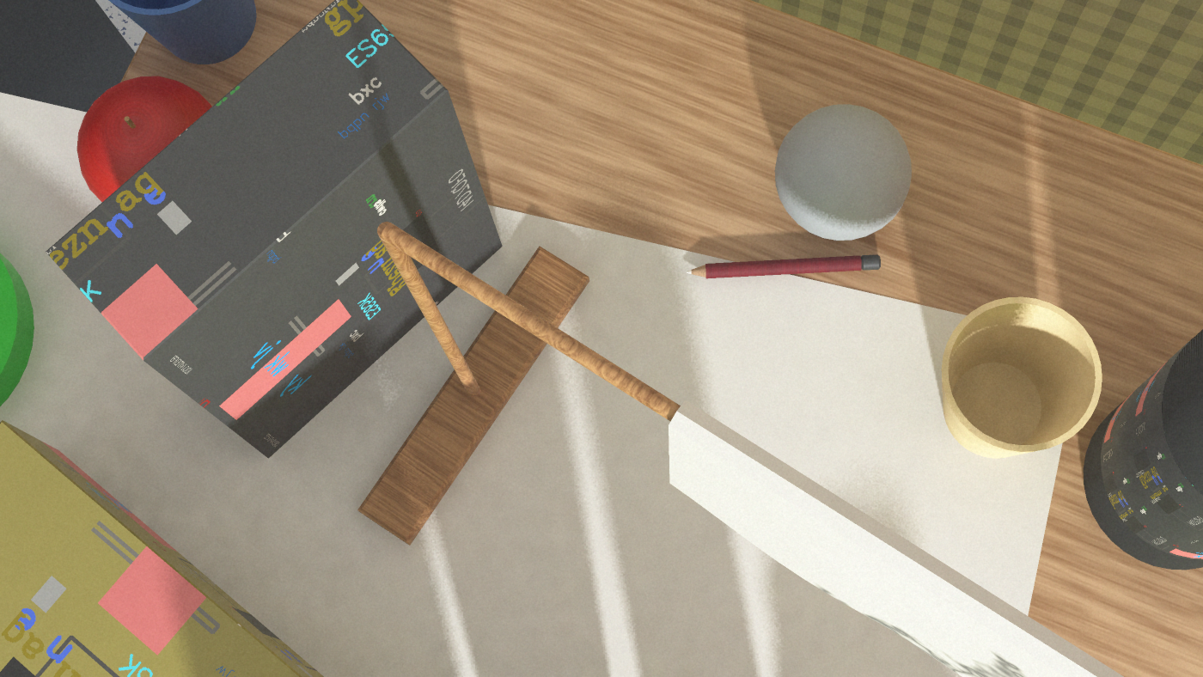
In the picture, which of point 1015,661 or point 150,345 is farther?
point 150,345

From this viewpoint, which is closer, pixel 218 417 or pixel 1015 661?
pixel 1015 661

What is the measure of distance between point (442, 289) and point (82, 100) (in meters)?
0.76

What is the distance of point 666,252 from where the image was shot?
0.93 m

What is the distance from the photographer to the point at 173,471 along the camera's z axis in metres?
0.92

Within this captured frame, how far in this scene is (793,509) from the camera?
2.037 ft

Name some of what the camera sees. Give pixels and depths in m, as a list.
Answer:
- pen [788, 266]: 0.920 m
- ball [843, 172]: 0.870 m

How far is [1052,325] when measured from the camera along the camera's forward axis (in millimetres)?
848

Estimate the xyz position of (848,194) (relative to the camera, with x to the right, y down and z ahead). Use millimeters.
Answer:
(117, -68, 873)

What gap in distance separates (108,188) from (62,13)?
62.9 centimetres

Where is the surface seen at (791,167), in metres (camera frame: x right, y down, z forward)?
(0.092, -0.082, 0.884)

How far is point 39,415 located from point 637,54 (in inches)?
14.06

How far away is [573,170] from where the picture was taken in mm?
946

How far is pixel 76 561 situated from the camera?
828 millimetres

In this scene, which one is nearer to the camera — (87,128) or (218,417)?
(218,417)

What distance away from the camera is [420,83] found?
2.390 ft

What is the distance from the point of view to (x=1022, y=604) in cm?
88.2

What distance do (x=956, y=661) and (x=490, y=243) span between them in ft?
1.13
